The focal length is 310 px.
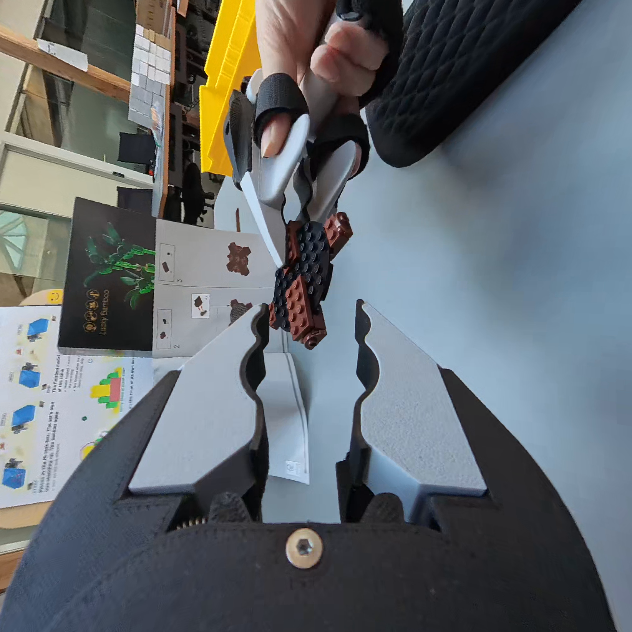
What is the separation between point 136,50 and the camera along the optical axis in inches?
105.45

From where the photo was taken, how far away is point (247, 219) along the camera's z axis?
0.626m

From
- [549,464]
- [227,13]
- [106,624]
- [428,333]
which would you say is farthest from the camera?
[227,13]

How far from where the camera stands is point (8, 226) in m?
3.818

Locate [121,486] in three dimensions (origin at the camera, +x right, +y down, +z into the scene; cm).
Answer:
(-4.0, 3.5, 6.1)

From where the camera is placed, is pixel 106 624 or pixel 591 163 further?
pixel 591 163

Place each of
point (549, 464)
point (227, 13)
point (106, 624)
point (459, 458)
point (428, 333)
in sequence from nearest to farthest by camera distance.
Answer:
1. point (106, 624)
2. point (459, 458)
3. point (549, 464)
4. point (428, 333)
5. point (227, 13)

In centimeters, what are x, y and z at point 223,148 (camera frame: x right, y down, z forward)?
(-14.5, -26.1, 50.0)

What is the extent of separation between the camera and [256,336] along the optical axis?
0.108m

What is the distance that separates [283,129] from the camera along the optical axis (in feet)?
0.586

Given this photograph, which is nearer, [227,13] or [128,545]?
[128,545]

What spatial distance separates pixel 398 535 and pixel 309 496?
0.356 metres

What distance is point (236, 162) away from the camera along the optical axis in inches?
7.87

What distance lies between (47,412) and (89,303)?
19.6cm

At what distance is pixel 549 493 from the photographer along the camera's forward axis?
0.060m

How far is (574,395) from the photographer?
16.4 cm

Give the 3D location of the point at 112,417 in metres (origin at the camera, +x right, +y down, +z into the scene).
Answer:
(-0.298, 0.150, 0.445)

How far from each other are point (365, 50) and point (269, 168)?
75 mm

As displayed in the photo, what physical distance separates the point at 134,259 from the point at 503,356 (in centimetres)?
42.8

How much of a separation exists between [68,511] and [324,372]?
1.001ft

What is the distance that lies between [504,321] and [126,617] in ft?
0.718

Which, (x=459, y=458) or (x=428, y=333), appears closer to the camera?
(x=459, y=458)

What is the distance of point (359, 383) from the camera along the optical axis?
1.005 feet
